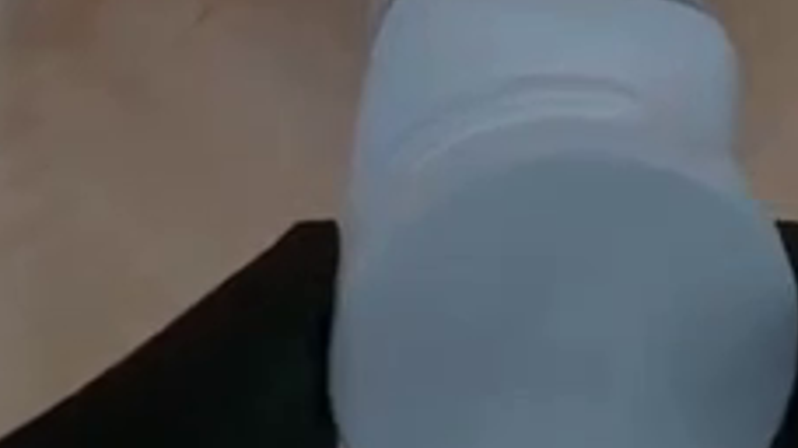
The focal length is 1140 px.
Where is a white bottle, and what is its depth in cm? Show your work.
Position in the image: (565, 299)
Edge pixels: (344, 217), (783, 258)
Apparent span = √((783 − 344)² + (258 − 217)²) = 441 px
Actual span ≈ 3.6 cm
Distance from the camera = focal length × actual span / apparent span = 1140 × 3.6 / 441 = 9.3 cm
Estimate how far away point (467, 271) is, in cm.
9.0
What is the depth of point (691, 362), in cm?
9.1
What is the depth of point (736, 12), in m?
0.174
